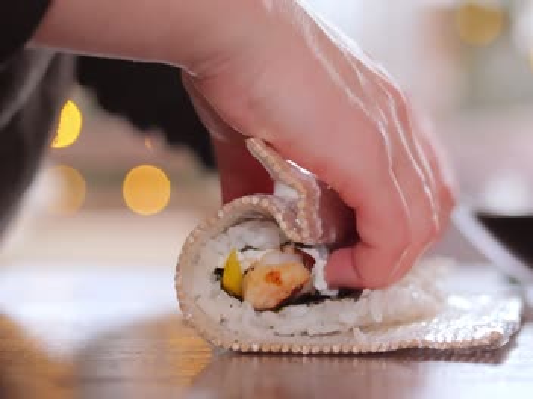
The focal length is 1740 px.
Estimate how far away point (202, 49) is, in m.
0.545
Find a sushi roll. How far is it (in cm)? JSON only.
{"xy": [285, 269], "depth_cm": 57.0}
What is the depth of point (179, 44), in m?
0.543
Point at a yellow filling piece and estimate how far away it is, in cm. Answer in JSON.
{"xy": [232, 275], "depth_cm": 57.0}
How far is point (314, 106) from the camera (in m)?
0.557
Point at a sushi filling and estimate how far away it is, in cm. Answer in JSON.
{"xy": [271, 268], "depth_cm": 56.7}
